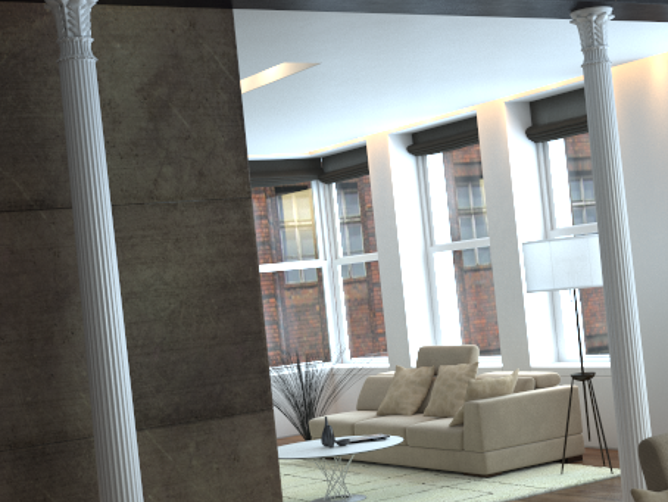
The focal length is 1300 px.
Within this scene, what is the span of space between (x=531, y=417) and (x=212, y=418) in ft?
14.4

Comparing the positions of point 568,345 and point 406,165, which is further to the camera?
point 406,165

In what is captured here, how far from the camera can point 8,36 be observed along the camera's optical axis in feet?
18.5

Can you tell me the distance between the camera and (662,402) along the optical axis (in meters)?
10.0

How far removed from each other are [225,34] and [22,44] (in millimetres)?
984

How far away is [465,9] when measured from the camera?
6.72 meters

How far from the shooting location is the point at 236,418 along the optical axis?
6.06 metres

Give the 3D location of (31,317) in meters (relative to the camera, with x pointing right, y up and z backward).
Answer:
(-1.29, -0.28, -5.60)

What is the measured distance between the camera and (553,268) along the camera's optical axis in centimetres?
917

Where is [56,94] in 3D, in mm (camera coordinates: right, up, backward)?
(-1207, 678, -5730)

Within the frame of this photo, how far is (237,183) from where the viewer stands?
616cm

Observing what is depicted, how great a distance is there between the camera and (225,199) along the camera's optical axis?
612cm

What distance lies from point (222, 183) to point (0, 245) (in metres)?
1.09

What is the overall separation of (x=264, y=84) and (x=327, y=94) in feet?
2.85

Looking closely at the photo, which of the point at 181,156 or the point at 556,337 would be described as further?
the point at 556,337

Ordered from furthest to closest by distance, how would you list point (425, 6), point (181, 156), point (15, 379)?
point (425, 6)
point (181, 156)
point (15, 379)

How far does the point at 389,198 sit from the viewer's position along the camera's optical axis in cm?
1303

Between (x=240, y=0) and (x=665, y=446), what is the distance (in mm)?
2929

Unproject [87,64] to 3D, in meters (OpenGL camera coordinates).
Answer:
(-1.03, 0.78, -5.50)

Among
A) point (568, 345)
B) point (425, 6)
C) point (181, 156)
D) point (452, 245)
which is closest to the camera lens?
point (181, 156)

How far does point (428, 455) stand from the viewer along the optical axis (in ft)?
33.4

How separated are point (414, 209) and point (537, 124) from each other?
6.58 ft

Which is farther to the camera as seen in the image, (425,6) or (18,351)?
(425,6)
